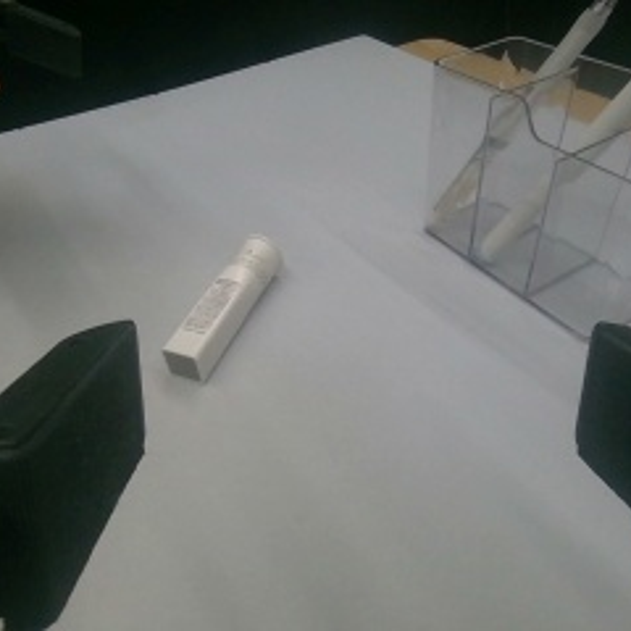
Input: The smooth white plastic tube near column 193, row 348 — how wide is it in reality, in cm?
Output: 2.2
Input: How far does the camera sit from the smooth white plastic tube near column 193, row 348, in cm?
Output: 26.4
